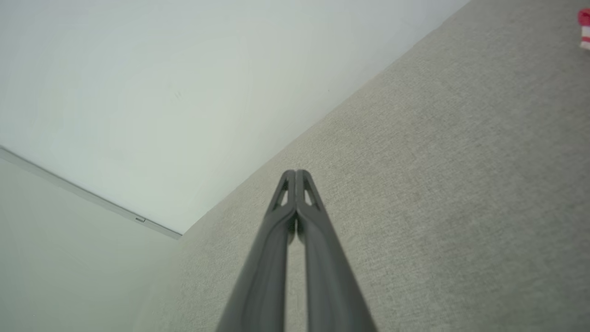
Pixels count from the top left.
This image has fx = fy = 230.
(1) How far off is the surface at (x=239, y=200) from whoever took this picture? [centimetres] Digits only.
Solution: 47.5
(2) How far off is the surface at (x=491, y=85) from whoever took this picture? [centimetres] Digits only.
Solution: 19.9
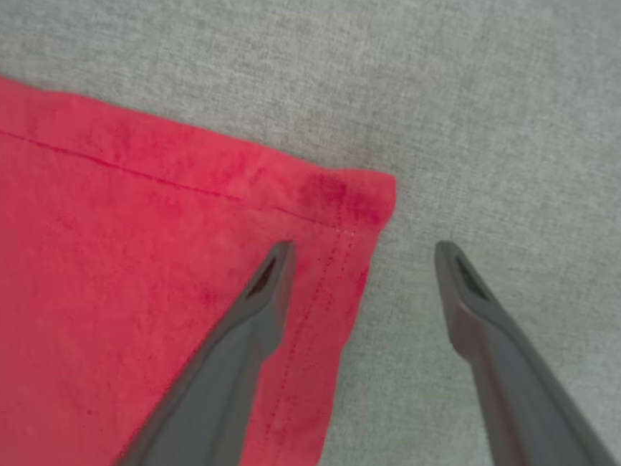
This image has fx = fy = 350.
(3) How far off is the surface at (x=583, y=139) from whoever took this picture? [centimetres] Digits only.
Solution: 12.1
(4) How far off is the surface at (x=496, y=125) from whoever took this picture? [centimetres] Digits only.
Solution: 12.0
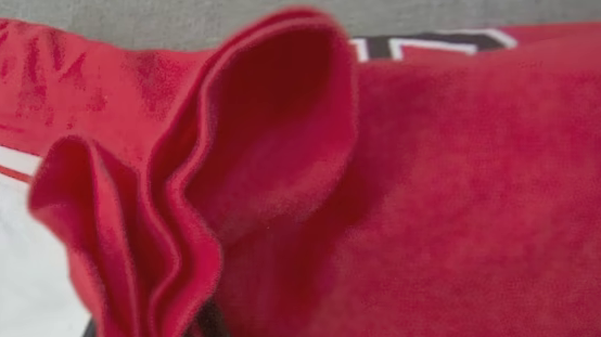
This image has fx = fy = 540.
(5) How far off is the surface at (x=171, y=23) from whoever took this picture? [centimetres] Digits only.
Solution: 21.5
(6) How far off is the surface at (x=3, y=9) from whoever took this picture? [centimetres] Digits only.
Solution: 27.8
